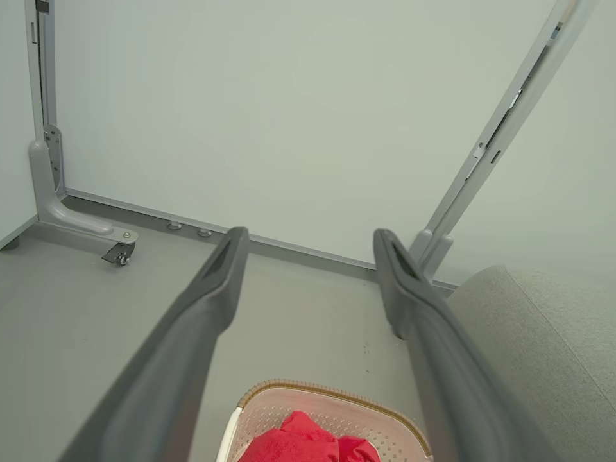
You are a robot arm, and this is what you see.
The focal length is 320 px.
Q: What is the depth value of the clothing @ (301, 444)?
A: 408mm.
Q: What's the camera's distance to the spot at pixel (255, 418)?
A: 464mm.
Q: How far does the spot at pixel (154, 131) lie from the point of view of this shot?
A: 694mm.
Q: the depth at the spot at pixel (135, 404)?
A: 54mm.
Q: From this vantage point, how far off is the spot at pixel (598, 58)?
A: 648mm.
